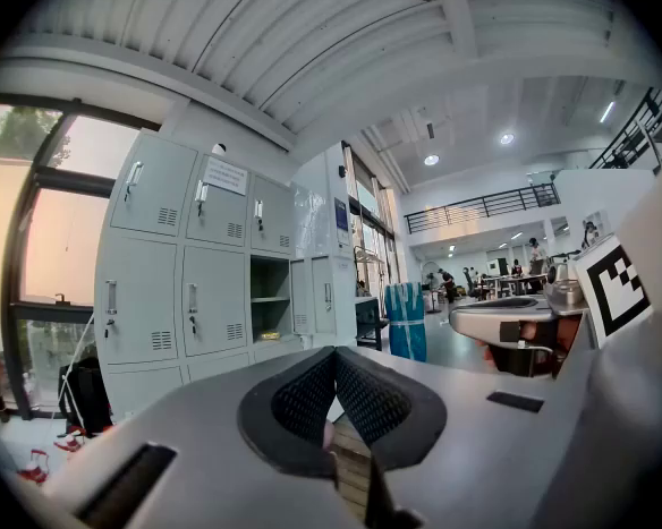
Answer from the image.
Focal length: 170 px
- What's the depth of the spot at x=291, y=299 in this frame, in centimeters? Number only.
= 93.7
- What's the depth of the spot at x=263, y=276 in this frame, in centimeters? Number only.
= 105.3
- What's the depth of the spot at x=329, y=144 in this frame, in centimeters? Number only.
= 160.5
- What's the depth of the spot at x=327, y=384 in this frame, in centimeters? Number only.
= 8.9
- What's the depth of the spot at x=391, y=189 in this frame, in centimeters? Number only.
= 524.8
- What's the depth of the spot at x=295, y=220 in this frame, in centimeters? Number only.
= 115.8
